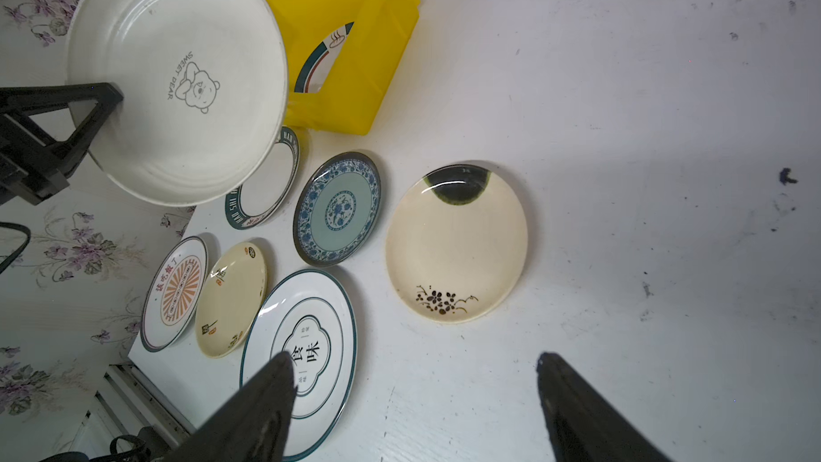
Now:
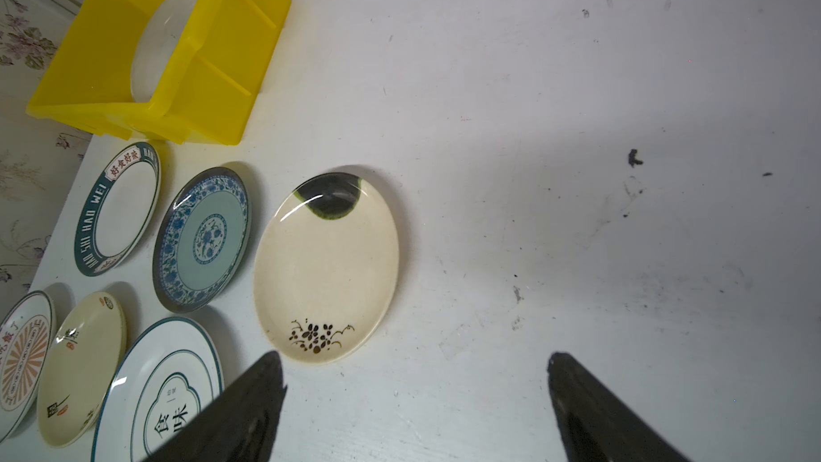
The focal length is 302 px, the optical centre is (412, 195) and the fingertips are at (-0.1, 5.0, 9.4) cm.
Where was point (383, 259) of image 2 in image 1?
[508, 243]
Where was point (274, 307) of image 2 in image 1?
[402, 272]
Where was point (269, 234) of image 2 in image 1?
[399, 211]
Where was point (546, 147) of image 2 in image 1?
[684, 159]
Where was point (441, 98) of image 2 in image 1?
[569, 107]
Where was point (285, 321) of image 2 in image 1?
[411, 285]
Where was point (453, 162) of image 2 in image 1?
[581, 165]
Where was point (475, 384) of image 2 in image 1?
[598, 363]
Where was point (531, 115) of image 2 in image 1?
[668, 128]
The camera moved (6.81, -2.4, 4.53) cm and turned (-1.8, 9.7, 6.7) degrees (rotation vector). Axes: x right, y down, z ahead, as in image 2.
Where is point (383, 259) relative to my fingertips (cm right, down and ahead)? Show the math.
In image 1: (508, 243)
Lens distortion: small
Without the rotation = (508, 243) rotated by (1.8, -9.7, -6.7) degrees = (458, 224)
Disparity in x = 458 − 383 = 75 px
Pixels from centre = 458 − 412 = 46 px
Depth = (focal length × move right − pixels from centre × move ahead) / disparity = (302 × 6.81 − 46 × 4.53) / 75 = (2056.62 − 208.38) / 75 = 1848.24 / 75 = 24.6 cm
Right of the camera ≈ -2.4 cm
Down from the camera ≈ 4.9 cm
From the fingertips = (right, down, depth) − fingertips = (-2.4, 4.9, 24.6) − (-0.1, 5.0, 9.4) = (-2.3, -0.1, 15.2) cm
If I closed now, would that point be between the fingertips? no
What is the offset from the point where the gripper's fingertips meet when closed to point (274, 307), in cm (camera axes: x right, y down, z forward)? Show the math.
In image 1: (402, 272)
Lens distortion: small
Without the rotation = (402, 272) rotated by (1.8, -9.7, -6.7) degrees = (359, 267)
Disparity in x = 359 − 274 = 85 px
Pixels from centre = 359 − 412 = -53 px
Depth = (focal length × move right − pixels from centre × move ahead) / disparity = (302 × 6.81 − (-53) × 4.53) / 85 = (2056.62 − (-240.09)) / 85 = 2296.71 / 85 = 27.0 cm
Right of the camera ≈ -12.4 cm
Down from the camera ≈ 9.4 cm
From the fingertips = (right, down, depth) − fingertips = (-12.4, 9.4, 27.0) − (-0.1, 5.0, 9.4) = (-12.3, 4.4, 17.6) cm
If I closed now, would that point be between the fingertips? no
